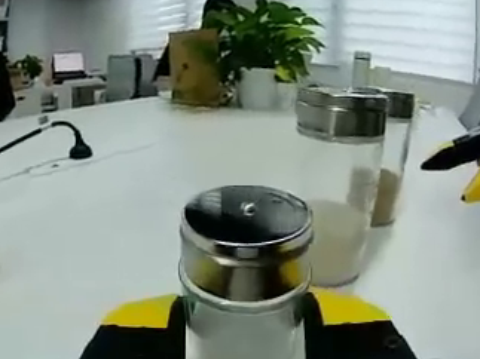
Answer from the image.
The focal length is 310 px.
What does the metal lid near (x=332, y=113) measure across in m? A rough figure will do. 0.03 m
Can you tell me which is farther away, the metal lid near (x=332, y=113) or the green plant near (x=269, y=34)? the green plant
